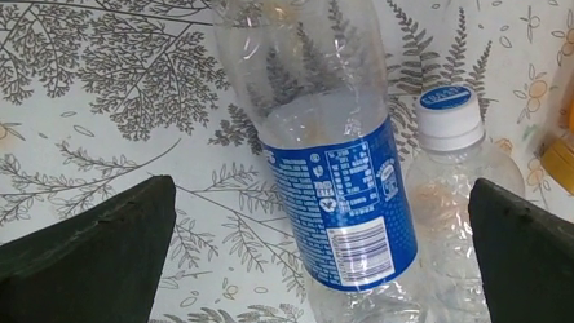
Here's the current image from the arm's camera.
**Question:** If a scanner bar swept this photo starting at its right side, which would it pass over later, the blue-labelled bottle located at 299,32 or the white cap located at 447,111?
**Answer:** the blue-labelled bottle

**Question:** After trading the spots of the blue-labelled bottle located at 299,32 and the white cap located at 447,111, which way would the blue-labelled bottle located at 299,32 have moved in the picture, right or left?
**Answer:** right

